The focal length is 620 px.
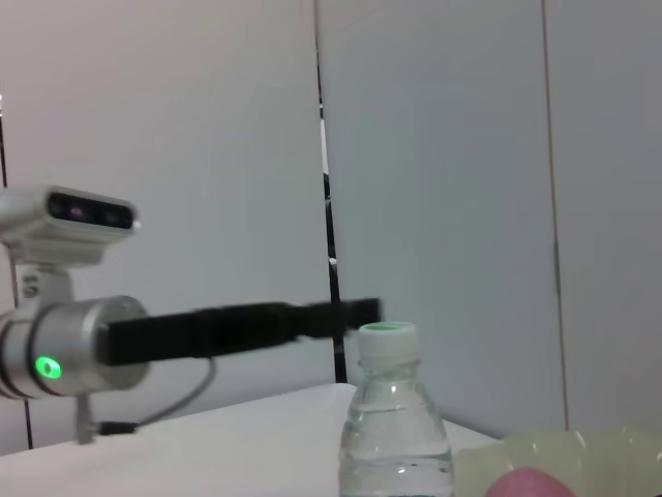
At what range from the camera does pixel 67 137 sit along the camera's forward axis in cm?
73.8

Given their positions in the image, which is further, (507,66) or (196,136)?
(196,136)

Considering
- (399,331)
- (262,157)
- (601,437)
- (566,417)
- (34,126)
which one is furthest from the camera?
(262,157)

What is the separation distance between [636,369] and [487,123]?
10.38 inches

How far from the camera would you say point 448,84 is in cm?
66.4

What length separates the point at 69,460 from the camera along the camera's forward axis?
66.2cm

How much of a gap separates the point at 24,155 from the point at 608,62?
0.611 m

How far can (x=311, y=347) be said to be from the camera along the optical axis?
89.1cm

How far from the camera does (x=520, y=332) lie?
60.9 cm

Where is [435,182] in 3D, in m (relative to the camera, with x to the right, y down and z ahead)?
(0.109, -0.075, 0.697)

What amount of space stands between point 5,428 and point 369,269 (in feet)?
1.535

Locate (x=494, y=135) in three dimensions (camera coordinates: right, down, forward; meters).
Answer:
(0.153, -0.112, 0.612)

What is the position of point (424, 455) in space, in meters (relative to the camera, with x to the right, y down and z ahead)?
(0.042, 0.099, 0.304)

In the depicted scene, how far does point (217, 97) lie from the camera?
32.27 inches

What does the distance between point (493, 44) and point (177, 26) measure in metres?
0.408

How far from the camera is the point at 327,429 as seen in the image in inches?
27.97

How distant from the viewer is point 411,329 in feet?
1.033

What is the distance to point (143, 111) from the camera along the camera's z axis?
30.60 inches

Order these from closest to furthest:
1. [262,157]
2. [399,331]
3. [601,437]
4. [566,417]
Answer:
[399,331] < [601,437] < [566,417] < [262,157]

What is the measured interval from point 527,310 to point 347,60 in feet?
1.380

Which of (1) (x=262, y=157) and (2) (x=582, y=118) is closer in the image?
(2) (x=582, y=118)

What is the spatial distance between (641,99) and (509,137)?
0.448ft

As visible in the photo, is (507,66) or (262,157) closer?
(507,66)
